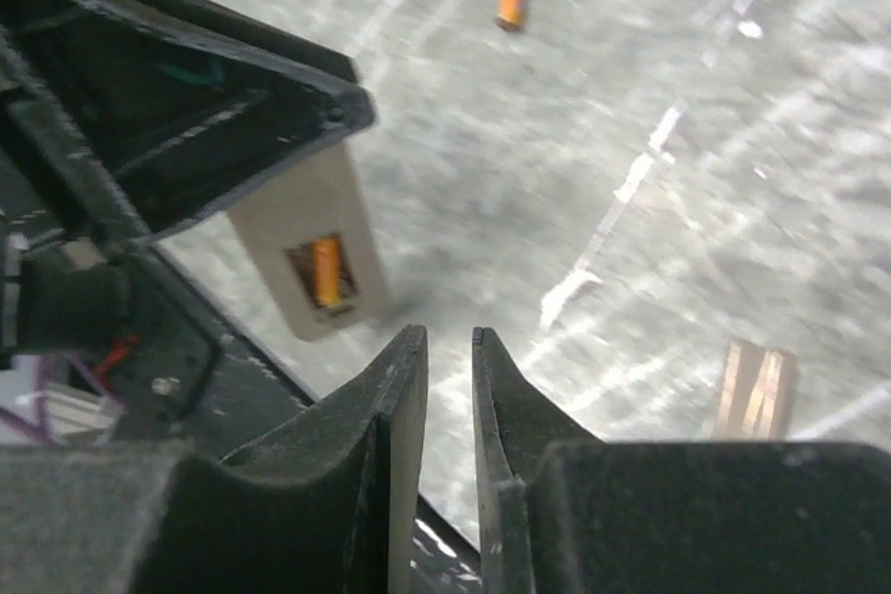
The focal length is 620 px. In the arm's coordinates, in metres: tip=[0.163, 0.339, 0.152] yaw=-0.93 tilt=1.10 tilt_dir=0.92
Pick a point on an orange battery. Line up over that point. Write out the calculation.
Orange battery: pixel (326, 247)
Where the gripper would land: (610, 348)
Gap right in the picture ≈ -0.086 m
Gap up in the picture ≈ 0.038 m
Picture right, in the arm's axes = (cos(yaw), sin(yaw)) = (cos(-0.93), sin(-0.93)) = (0.598, -0.802)
Picture up, in the arm's axes = (-sin(yaw), cos(yaw)) = (0.802, 0.598)
Move = gap right × picture right + gap up × picture up = -0.086 × (0.598, -0.802) + 0.038 × (0.802, 0.598) = (-0.021, 0.092) m
Goal = tip + move = (0.163, 0.339) + (-0.021, 0.092) = (0.142, 0.431) m
Length of the move = √((-0.021)² + 0.092²) = 0.094 m
Lined up before moving (within 0.02 m)? 0.094 ≥ 0.02, so no
